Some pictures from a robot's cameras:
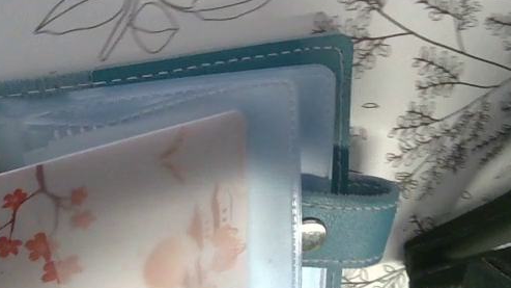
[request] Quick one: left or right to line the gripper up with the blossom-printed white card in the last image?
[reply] left
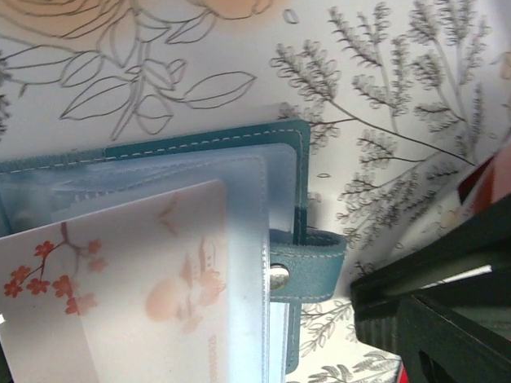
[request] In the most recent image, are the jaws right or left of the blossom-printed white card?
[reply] right
